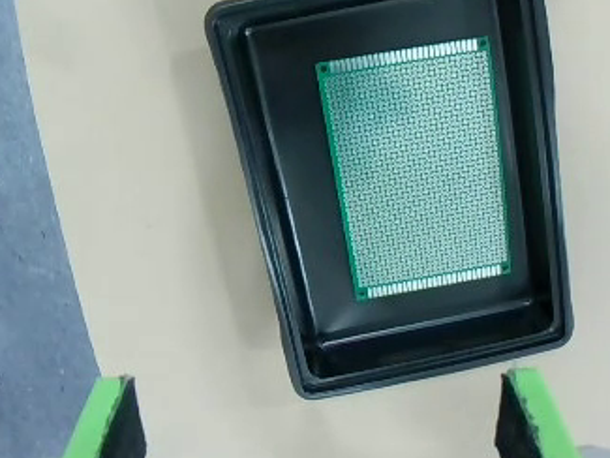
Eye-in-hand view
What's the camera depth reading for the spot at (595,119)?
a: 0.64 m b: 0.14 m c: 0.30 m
c: 0.30 m
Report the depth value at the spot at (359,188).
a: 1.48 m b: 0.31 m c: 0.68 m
b: 0.31 m
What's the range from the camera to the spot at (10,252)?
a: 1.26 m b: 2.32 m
a: 1.26 m
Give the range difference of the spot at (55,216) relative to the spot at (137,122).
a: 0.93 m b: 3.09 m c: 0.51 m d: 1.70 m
a: 0.93 m
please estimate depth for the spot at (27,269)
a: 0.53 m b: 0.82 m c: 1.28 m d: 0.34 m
c: 1.28 m
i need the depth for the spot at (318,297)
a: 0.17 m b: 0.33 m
b: 0.33 m
